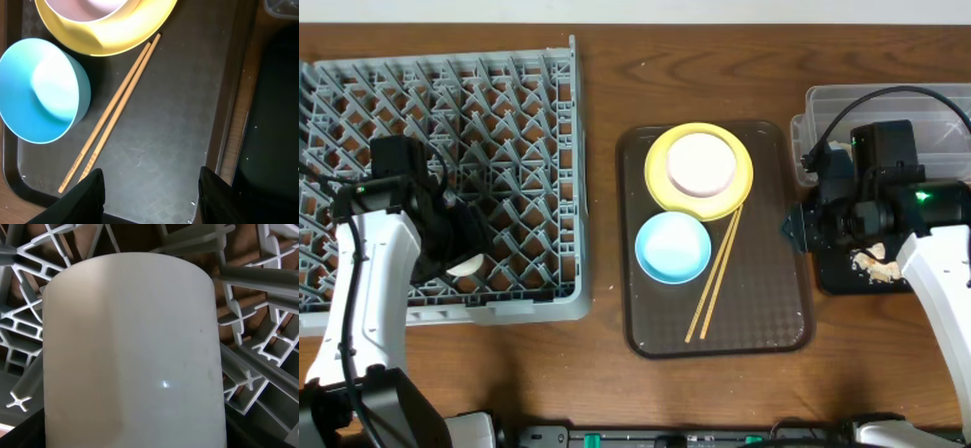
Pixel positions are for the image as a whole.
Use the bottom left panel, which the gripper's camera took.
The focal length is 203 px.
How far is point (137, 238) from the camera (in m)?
0.16
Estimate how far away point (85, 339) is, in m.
0.06
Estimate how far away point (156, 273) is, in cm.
6.4
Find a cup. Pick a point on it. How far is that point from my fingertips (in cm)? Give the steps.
Where the fingertips would meet: pixel (129, 407), depth ≈ 9.5 cm
Cup: pixel (130, 349), depth ≈ 6.0 cm
Forward = object depth - fingertip depth = 6.0 - 9.5 = -3.5 cm
Right of the fingertips ≈ 0.1 cm
Down from the fingertips ≈ -3.0 cm
Distance = √(forward² + right² + down²) = √((-3.5)² + 0.1² + (-3.0)²) = 4.6 cm
